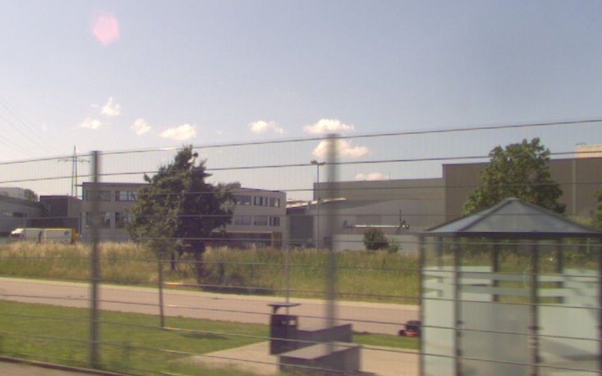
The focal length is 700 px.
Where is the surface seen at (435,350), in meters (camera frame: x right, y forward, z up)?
(2.06, 11.22, -2.44)

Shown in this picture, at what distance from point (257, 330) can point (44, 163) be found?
11.5 metres

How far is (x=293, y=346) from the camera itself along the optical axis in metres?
13.9

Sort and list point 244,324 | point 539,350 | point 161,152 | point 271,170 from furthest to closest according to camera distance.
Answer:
point 244,324 → point 539,350 → point 161,152 → point 271,170

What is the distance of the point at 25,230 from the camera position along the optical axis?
718 cm

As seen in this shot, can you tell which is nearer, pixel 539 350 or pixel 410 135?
pixel 410 135

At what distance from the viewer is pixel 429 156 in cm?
542

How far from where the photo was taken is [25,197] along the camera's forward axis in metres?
7.18

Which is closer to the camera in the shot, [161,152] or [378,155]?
[378,155]

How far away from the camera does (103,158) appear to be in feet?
22.3

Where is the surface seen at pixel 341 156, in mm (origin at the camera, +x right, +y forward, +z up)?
(308, 5694, 240)

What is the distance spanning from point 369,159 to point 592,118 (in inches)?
60.2

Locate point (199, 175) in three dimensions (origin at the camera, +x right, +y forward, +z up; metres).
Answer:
(-4.93, 33.16, 0.57)

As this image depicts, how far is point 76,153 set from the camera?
685cm

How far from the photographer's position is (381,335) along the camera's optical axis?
17.4m

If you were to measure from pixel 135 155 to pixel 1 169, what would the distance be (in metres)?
1.87

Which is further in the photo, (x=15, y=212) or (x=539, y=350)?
(x=539, y=350)

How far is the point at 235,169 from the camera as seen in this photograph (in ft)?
20.0

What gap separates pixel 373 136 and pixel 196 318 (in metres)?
15.7

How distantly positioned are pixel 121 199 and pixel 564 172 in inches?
2861

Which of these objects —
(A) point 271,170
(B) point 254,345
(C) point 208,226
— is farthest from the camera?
(C) point 208,226

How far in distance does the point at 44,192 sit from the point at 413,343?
11.1 meters

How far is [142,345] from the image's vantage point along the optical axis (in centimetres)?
1427
